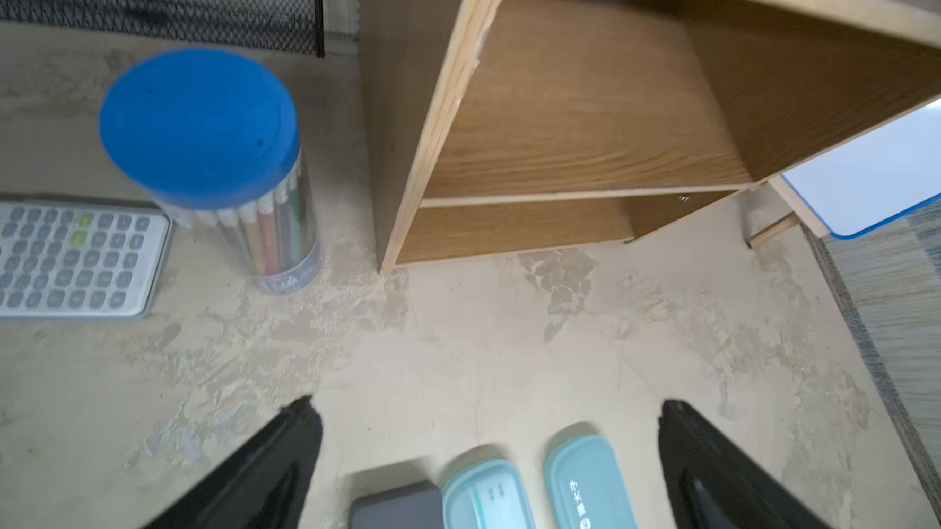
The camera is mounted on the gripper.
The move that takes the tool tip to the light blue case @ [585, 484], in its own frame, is 3 inches to the right, 10 inches down and 5 inches forward.
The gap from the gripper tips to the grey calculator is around 14 inches.
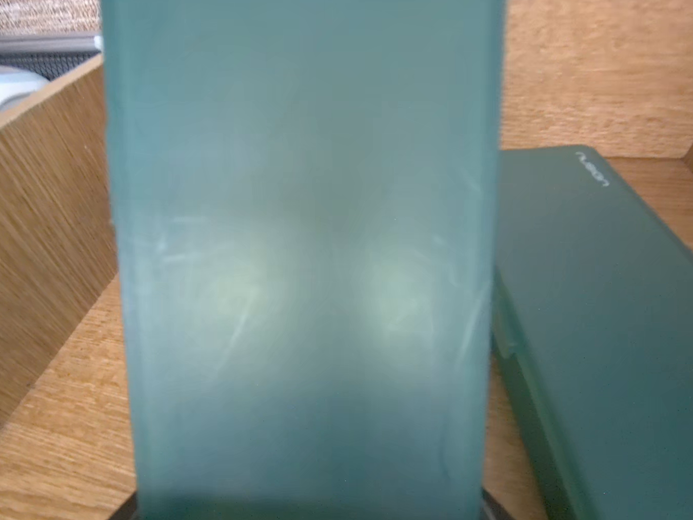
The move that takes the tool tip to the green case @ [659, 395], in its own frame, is 4 inches to the right, 1 inch up and 0 inches forward.
